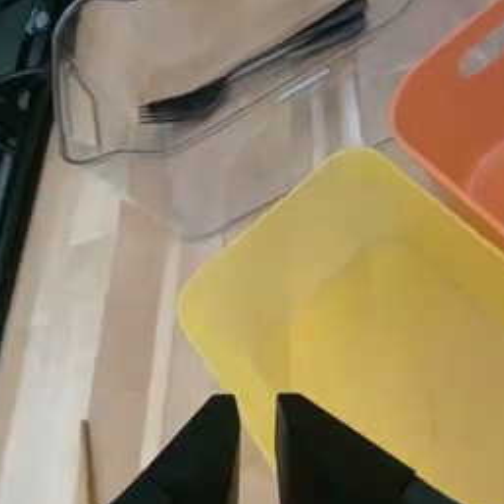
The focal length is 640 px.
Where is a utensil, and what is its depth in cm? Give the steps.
Pixel: (185, 106)
Endpoints: (150, 123), (365, 10)
Apparent span = sqrt((365 - 150)^2 + (123 - 10)^2) = 243 px
Actual span: about 17.8 cm
Depth = focal length * actual span / apparent span = 640 * 17.8 / 243 = 46.9 cm
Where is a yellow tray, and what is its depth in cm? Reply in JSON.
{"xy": [359, 308], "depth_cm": 34.6}
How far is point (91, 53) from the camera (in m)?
0.61
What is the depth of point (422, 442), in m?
0.30
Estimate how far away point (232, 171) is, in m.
0.44
